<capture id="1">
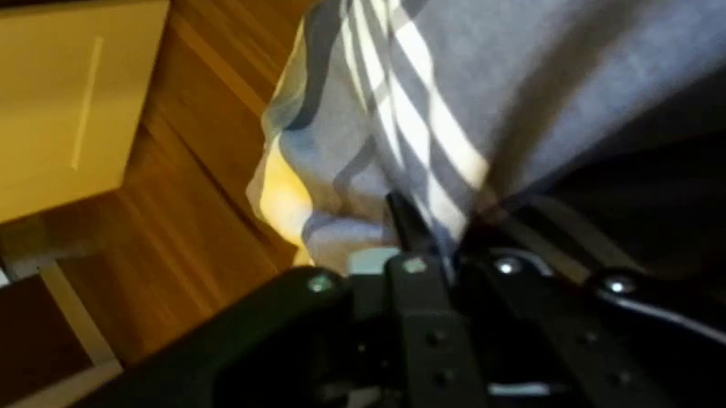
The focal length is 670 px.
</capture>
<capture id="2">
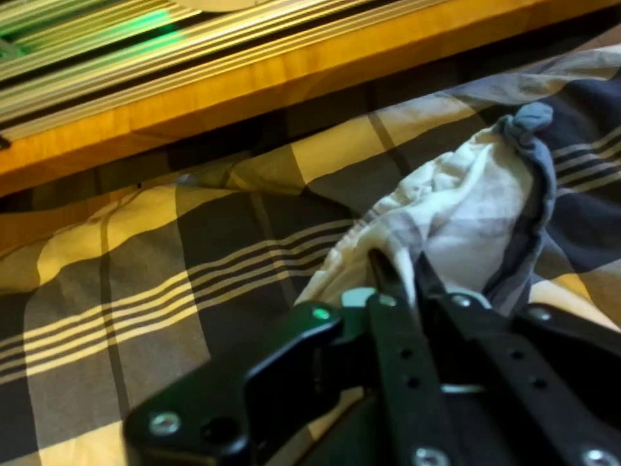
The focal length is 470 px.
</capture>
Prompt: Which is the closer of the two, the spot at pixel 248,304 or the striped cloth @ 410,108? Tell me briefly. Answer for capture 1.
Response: Going with the spot at pixel 248,304.

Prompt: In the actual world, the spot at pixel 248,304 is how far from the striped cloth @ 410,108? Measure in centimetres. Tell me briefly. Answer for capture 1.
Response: Around 6.4 cm, point to point.

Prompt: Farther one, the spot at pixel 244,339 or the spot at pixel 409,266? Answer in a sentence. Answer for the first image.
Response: I'd go with the spot at pixel 409,266.

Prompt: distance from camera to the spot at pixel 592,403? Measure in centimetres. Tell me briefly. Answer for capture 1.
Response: About 8.9 cm from the camera.

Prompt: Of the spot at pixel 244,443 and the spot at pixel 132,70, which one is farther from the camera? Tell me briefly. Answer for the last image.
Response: The spot at pixel 132,70, by depth.

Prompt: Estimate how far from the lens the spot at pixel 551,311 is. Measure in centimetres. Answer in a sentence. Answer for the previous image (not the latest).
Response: The camera is 11.2 cm from the spot at pixel 551,311.

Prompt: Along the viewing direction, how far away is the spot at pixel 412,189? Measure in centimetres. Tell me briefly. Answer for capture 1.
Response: 15.8 cm, roughly.

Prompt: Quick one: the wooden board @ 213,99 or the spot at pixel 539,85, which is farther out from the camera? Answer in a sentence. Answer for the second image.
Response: The spot at pixel 539,85, it's more distant.

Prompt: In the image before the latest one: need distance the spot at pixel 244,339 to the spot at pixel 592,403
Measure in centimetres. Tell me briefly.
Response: Roughly 5.0 cm in a straight line.

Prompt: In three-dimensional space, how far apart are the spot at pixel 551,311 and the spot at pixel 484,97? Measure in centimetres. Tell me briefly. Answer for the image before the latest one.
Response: Around 5.2 cm.

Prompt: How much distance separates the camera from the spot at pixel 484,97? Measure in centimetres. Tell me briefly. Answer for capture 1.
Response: About 14.5 cm from the camera.

